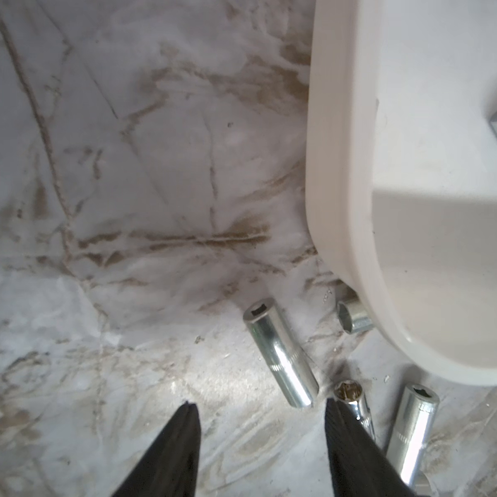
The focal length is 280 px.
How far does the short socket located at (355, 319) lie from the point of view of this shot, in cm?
Estimated at 12.7 centimeters.
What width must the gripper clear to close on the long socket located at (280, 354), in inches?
I'd say 0.7 inches.
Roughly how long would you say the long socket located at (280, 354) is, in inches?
I'd guess 2.2 inches.
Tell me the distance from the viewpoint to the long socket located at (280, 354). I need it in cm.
That's 12.3 centimeters.
